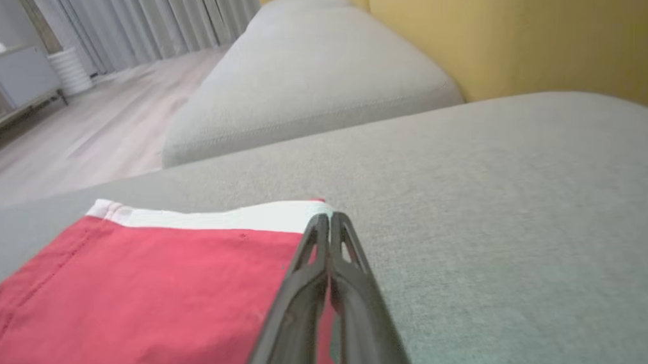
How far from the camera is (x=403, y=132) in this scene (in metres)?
0.34

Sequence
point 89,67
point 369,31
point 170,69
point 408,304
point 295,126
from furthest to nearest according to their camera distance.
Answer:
point 89,67, point 170,69, point 369,31, point 295,126, point 408,304

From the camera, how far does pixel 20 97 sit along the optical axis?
2121mm

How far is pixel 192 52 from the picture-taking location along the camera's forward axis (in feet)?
10.90

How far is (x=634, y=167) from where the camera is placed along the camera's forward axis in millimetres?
232

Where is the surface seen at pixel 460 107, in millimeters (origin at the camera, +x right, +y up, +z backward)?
(171, 93, -401)

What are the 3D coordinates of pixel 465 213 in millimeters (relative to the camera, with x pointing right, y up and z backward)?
(98, -22, -218)

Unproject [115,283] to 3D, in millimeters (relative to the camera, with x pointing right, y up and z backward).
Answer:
(-100, -48, -148)

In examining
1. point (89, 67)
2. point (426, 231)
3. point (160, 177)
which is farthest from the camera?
point (89, 67)

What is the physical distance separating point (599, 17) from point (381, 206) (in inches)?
17.30

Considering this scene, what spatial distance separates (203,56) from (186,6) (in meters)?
0.62

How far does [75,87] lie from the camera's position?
2.73m

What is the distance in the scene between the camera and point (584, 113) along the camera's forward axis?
318mm

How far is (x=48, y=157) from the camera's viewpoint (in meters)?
1.65

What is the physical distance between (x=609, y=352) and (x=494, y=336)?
1.96 inches

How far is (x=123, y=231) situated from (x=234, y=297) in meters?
0.09

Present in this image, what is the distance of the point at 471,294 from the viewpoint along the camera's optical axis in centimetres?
16.8

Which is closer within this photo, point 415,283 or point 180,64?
point 415,283

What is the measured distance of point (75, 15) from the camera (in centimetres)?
310.3

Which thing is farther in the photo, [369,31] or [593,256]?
[369,31]

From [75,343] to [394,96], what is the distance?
1.666 feet

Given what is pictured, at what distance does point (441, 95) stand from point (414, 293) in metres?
0.45
